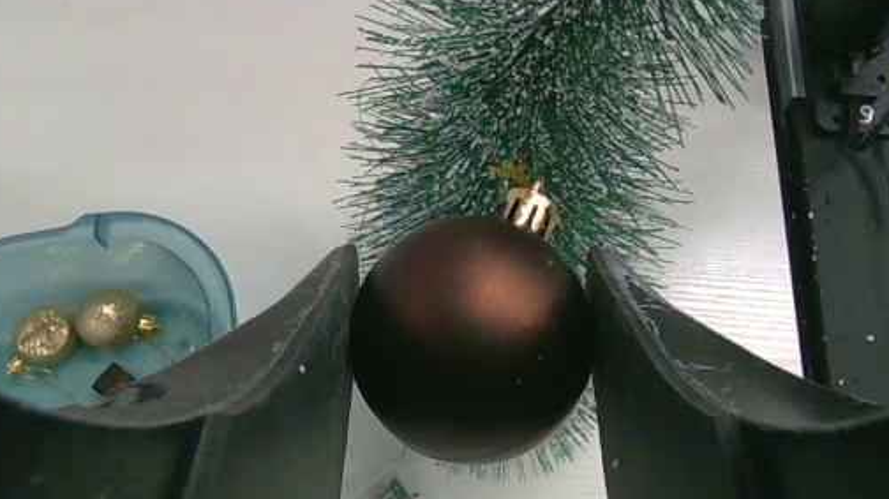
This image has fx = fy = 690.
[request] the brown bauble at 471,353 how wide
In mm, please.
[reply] 45 mm
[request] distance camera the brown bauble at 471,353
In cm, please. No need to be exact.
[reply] 12 cm
